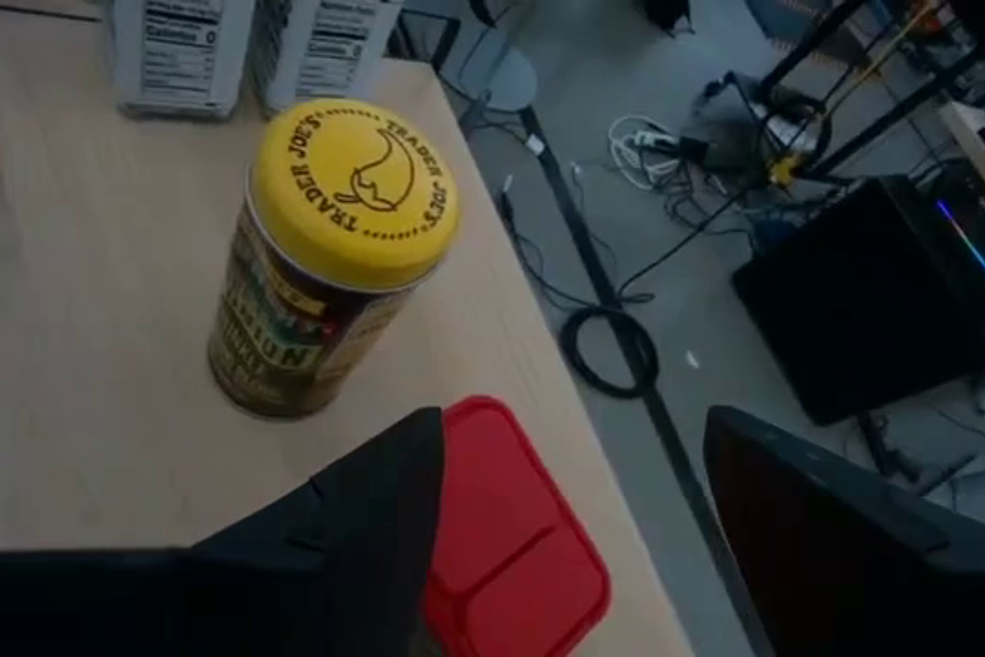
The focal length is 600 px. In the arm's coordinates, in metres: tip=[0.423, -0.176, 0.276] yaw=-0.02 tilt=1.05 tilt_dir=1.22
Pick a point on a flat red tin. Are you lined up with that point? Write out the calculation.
Flat red tin: pixel (513, 546)
Going straight down, the gripper lands at: (466, 504)
Error right in the picture ≈ 0.013 m
Error up in the picture ≈ -0.009 m
Picture right, in the arm's axes = (cos(yaw), sin(yaw)) = (cos(-0.02), sin(-0.02)) = (1.000, -0.020)
Picture up, in the arm's axes = (-sin(yaw), cos(yaw)) = (0.020, 1.000)
Move = error right × picture right + error up × picture up = 0.013 × (1.000, -0.020) + (-0.009) × (0.020, 1.000) = (0.013, -0.009) m
New position = tip + move = (0.423, -0.176) + (0.013, -0.009) = (0.436, -0.185) m
Distance to move = √(0.013² + (-0.009)²) = 0.016 m
Lined up (within 0.02 m)? 0.016 < 0.02, so yes
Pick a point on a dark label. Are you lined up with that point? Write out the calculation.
Dark label: pixel (285, 318)
Going straight down, the gripper lands at: (466, 504)
Error right in the picture ≈ -0.051 m
Error up in the picture ≈ 0.040 m
Picture right, in the arm's axes = (cos(yaw), sin(yaw)) = (cos(-0.02), sin(-0.02)) = (1.000, -0.020)
Picture up, in the arm's axes = (-sin(yaw), cos(yaw)) = (0.020, 1.000)
Move = error right × picture right + error up × picture up = -0.051 × (1.000, -0.020) + 0.040 × (0.020, 1.000) = (-0.050, 0.041) m
New position = tip + move = (0.423, -0.176) + (-0.050, 0.041) = (0.373, -0.135) m
Distance to move = √((-0.050)² + 0.041²) = 0.065 m
Lined up (within 0.02 m)? 0.065 ≥ 0.02, so no
